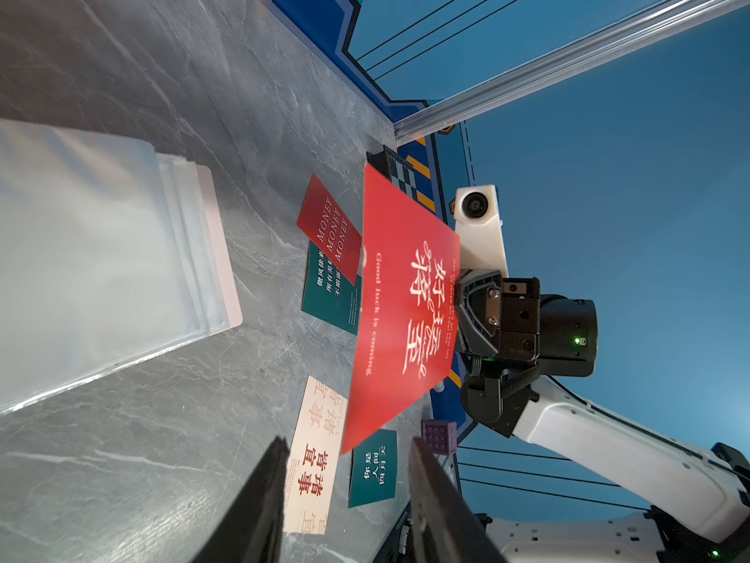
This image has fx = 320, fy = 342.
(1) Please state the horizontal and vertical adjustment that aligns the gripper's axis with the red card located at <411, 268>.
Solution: About 2.8 cm to the right and 2.7 cm up.
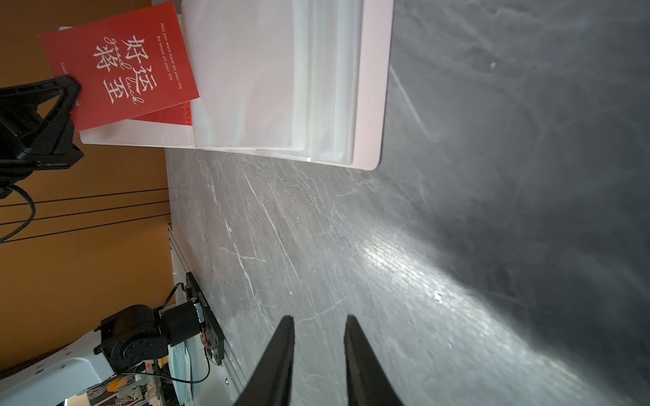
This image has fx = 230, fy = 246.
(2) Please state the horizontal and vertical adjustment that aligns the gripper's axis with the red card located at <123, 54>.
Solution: About 21.5 cm to the left and 10.8 cm up.
